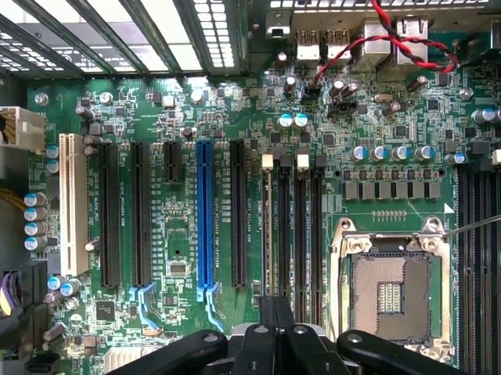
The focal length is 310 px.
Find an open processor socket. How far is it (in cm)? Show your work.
Location: (389, 293)
Edge pixels: (330, 290), (449, 289)
Size in pixels = sqrt((449 - 330)**2 + (290 - 289)**2) = 119 px
Real size ~ 7.7 cm
Distance from the camera = focal length * real size / size in pixels = 310 * 7.7 / 119 = 20.1 cm
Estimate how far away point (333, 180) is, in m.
0.196
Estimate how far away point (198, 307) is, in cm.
19.7
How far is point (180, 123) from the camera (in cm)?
19.7
